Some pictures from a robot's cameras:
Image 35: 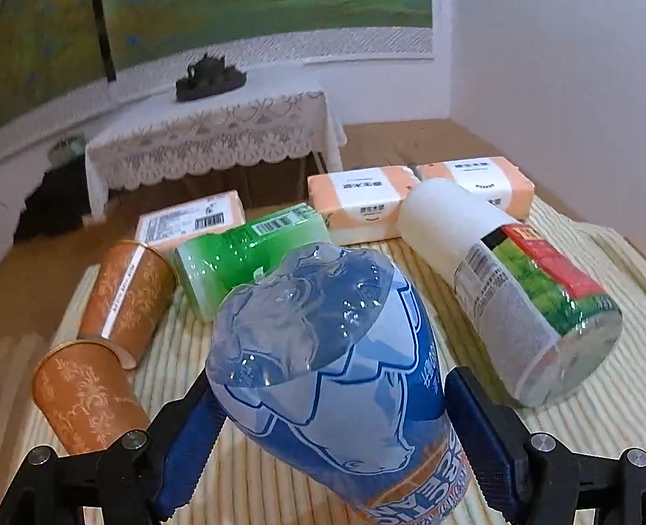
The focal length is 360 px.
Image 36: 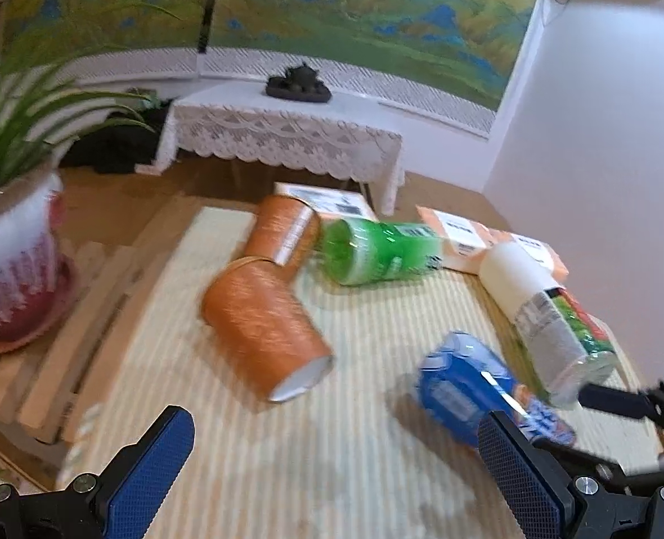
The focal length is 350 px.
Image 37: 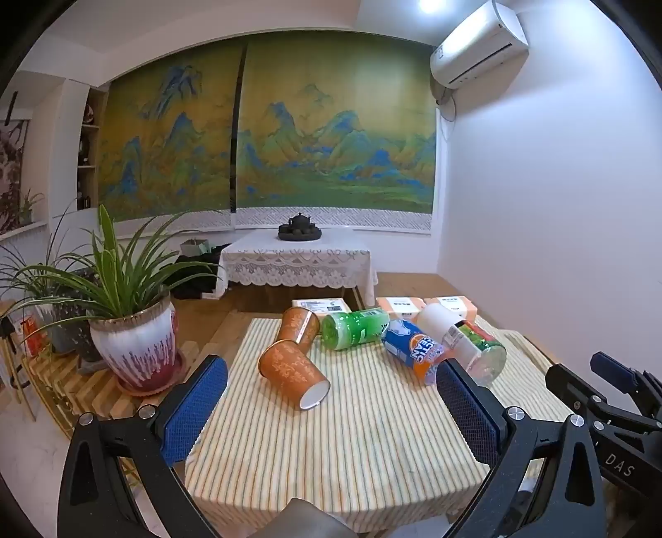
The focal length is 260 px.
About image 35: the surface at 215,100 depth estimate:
95.2 cm
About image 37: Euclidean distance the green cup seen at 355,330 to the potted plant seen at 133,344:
36.0 cm
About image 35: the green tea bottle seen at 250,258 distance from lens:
26.3 cm
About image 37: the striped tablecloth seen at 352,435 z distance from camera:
27.7 cm
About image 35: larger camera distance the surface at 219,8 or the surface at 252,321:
The surface at 219,8
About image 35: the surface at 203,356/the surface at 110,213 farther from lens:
The surface at 110,213
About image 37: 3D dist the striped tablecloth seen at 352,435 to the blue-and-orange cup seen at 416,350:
16.5 cm
